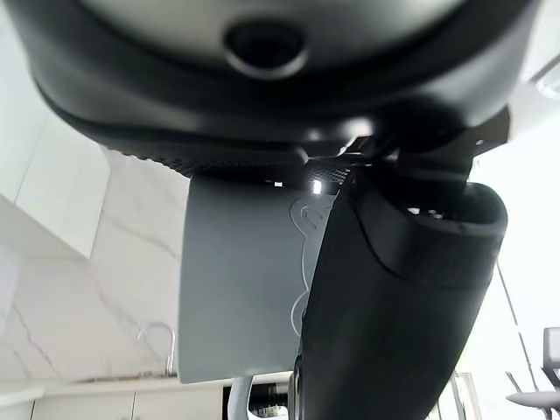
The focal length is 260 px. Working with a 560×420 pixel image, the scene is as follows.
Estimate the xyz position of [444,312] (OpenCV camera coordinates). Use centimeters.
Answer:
(3.5, 2.1, 6.2)

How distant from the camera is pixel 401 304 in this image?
0.062 m

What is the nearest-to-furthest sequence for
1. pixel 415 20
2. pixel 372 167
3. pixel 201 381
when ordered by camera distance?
pixel 415 20, pixel 372 167, pixel 201 381

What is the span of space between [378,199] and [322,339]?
4.6 cm

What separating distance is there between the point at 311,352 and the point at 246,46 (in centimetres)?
8.1

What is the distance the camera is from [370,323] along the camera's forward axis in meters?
0.066

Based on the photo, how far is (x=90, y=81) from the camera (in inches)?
2.01

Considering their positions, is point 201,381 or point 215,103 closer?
point 215,103

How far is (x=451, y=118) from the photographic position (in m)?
0.054

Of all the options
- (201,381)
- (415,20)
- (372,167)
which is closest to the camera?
(415,20)

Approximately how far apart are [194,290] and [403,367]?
6.4cm

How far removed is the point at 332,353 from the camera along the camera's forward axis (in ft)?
0.246

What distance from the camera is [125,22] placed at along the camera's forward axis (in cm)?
4.4

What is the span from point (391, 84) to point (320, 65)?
0.55 inches

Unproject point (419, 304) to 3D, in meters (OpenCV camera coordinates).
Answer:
(0.029, 0.019, 0.061)

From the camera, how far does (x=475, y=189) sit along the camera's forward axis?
0.202 feet

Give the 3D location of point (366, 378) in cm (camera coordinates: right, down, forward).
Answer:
(1.9, 4.1, 6.8)

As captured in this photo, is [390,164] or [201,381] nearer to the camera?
[390,164]

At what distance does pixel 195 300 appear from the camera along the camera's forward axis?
85 mm

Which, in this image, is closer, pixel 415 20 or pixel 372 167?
pixel 415 20

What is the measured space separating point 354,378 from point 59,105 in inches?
3.70

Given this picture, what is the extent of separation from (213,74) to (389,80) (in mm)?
34

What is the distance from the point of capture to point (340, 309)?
0.074m
